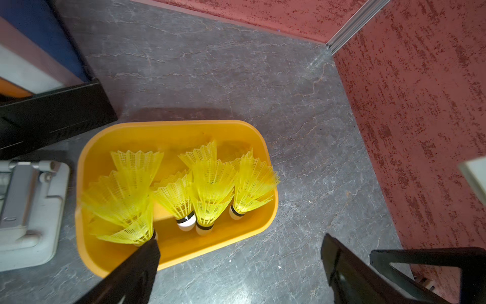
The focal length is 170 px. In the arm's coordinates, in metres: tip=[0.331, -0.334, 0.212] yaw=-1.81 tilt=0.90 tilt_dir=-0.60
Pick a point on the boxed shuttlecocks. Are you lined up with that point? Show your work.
Boxed shuttlecocks: at (210, 184)
Spot straight below the gripper: (190, 229)
Gap right in the picture: about 0.012 m
Gap up in the picture: about 0.054 m
Picture right, in the arm's axes = (cos(yaw), sin(yaw)) = (cos(-1.81), sin(-1.81)) = (-0.237, -0.972)
Picture up, in the arm's axes = (-sin(yaw), cos(yaw)) = (0.972, -0.237)
Move = gap right * picture right + gap up * picture up = 0.012 * (-0.237, -0.972) + 0.054 * (0.972, -0.237) = (0.050, -0.024) m
Goal = tip + move = (0.331, -0.334) + (0.050, -0.024) = (0.381, -0.358) m
Distance to move = sqrt(0.050^2 + (-0.024)^2) = 0.055 m
Lined up (within 0.02 m)? 0.055 >= 0.02, so no
